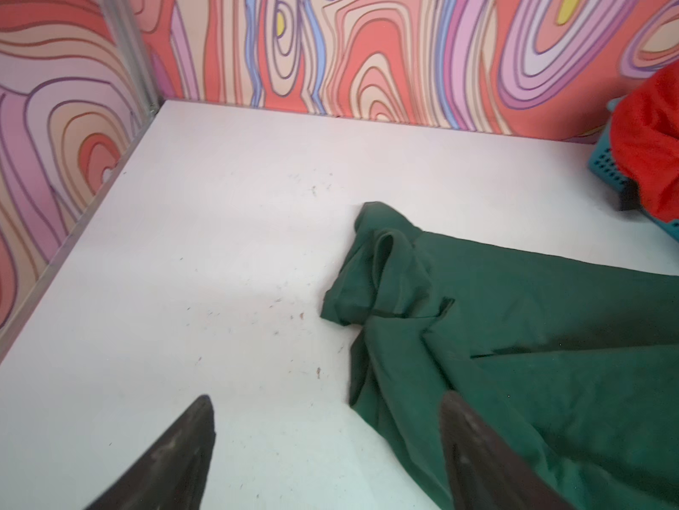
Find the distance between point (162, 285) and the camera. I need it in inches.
13.3 in.
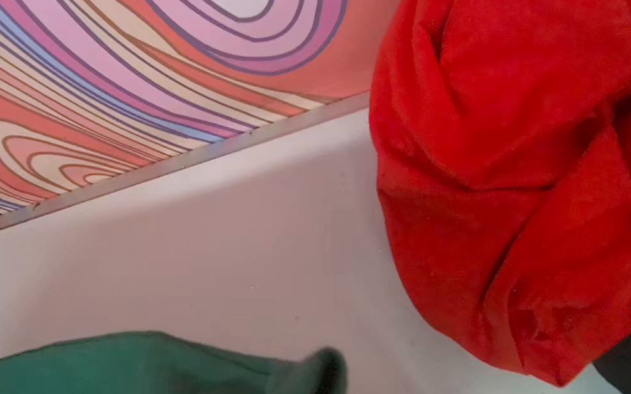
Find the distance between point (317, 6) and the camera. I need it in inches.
15.5 in.
